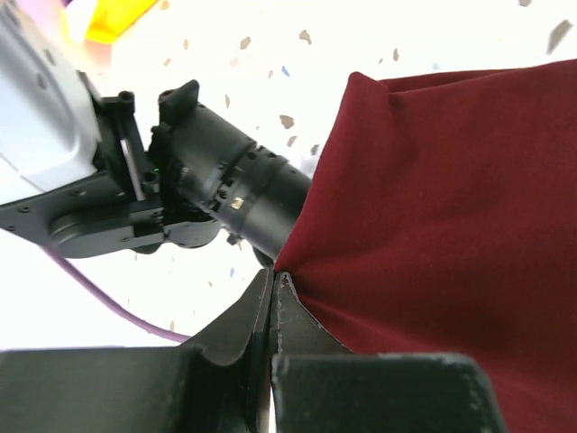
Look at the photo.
Query: Depth estimate for the point at x=465, y=271, please. Measure in cm.
Result: 17.6 cm
Query: Depth estimate for the point at x=20, y=336, please. Measure in cm.
Result: 48.2 cm
Query: Depth estimate for the point at x=498, y=33, please. Measure in cm.
Result: 21.0 cm
Query: Depth estimate for the cloth at x=433, y=207, please. Measure in cm.
Result: 18.5 cm
Query: Depth estimate for the point at x=170, y=187, please. Measure in cm.
Result: 22.0 cm
Query: Depth estimate for the point at x=216, y=68, please. Measure in cm.
Result: 38.9 cm
Query: Find the depth of the point at x=469, y=201. Measure in cm.
Result: 18.0 cm
